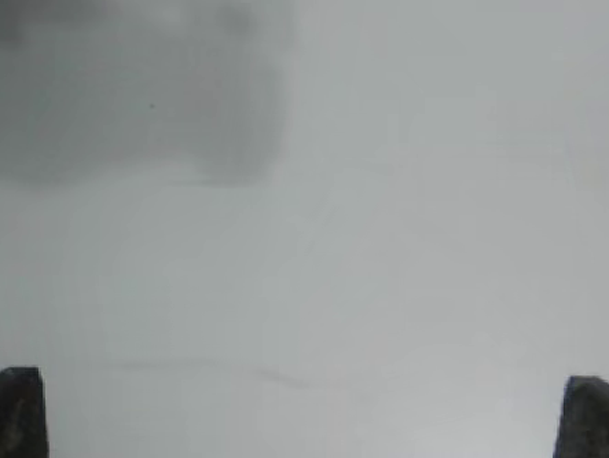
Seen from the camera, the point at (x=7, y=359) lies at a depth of 26.3 centimetres.
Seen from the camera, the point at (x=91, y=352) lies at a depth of 26.4 centimetres.
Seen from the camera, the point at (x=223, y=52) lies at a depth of 26.6 centimetres.
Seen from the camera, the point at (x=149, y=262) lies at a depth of 26.5 centimetres.
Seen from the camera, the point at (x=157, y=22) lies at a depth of 26.5 centimetres.
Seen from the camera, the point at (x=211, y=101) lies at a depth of 26.6 centimetres.
